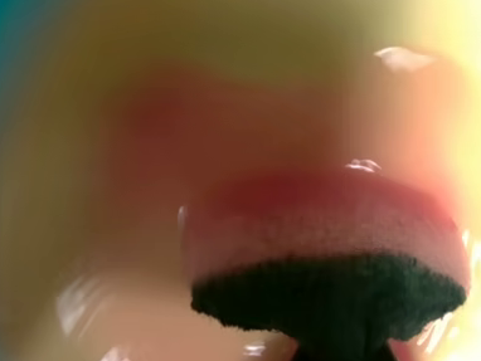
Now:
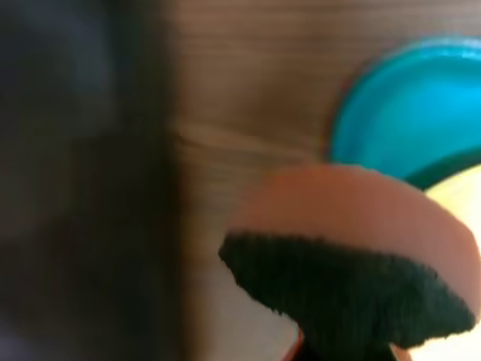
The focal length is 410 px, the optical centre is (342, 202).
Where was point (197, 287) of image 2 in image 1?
out of view
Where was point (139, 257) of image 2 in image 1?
out of view
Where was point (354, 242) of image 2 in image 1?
moved
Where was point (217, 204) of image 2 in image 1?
out of view
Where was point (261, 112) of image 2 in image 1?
out of view
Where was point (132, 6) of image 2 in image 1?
out of view
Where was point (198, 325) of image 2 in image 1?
out of view
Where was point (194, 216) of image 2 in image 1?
out of view
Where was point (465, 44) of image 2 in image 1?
out of view
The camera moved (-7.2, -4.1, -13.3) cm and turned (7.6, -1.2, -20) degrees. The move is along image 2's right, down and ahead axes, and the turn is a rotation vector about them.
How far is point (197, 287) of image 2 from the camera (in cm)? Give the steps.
Same point in image 1: out of view, so can't triangulate
Depth: about 23.7 cm
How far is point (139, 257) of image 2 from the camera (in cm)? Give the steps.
Same point in image 1: out of view, so can't triangulate
Depth: about 23.0 cm
